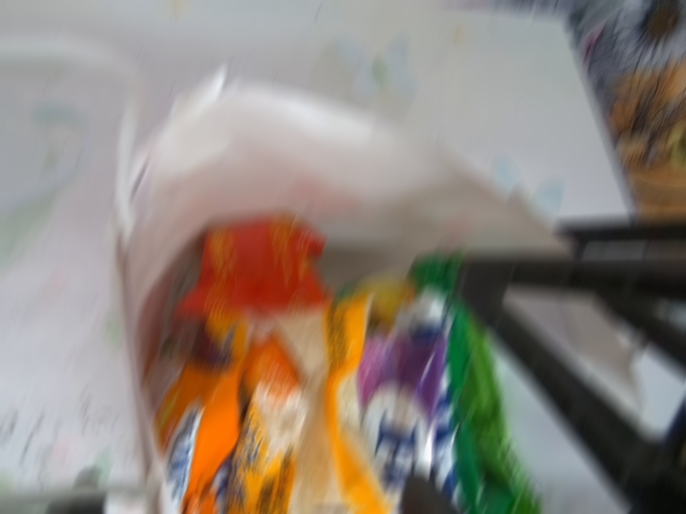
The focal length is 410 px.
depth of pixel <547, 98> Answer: 64.7 centimetres
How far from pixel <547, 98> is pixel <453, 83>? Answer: 15.1 centimetres
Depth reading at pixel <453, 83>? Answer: 58.4 centimetres
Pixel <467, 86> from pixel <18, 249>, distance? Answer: 55.6 centimetres
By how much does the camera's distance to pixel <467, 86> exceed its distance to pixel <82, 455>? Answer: 29.7 centimetres
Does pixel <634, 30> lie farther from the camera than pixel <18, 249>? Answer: yes
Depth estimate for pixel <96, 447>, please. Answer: 30.1 centimetres
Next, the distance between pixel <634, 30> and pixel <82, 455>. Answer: 88.8 centimetres
